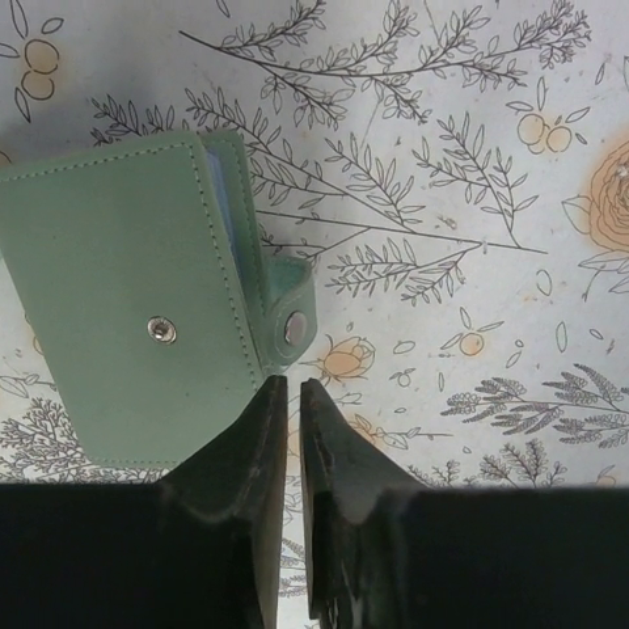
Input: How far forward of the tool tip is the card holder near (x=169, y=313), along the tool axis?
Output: 2.3 cm
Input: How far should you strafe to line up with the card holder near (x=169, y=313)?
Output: 3.5 cm left
